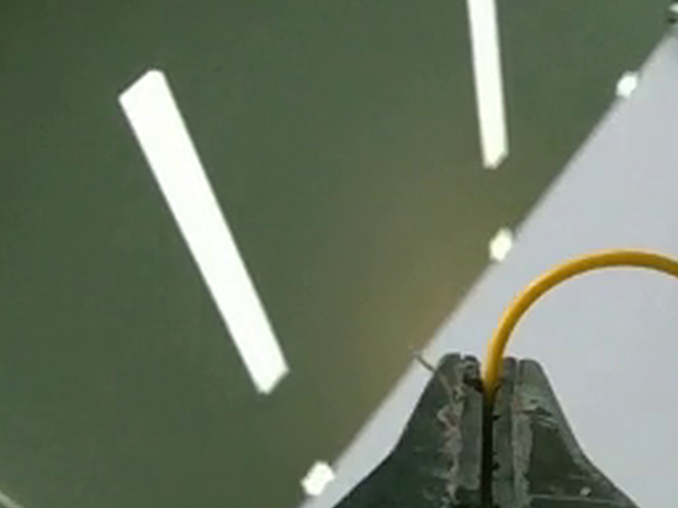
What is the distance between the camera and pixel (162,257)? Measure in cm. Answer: Approximately 110.8 cm
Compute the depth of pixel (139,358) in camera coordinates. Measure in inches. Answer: Approximately 41.2 in
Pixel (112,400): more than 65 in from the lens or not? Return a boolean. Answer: False
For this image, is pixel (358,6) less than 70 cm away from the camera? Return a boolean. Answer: False
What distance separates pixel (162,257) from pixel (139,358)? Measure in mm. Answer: Approximately 108 mm
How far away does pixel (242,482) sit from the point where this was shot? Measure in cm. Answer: Approximately 95.3 cm
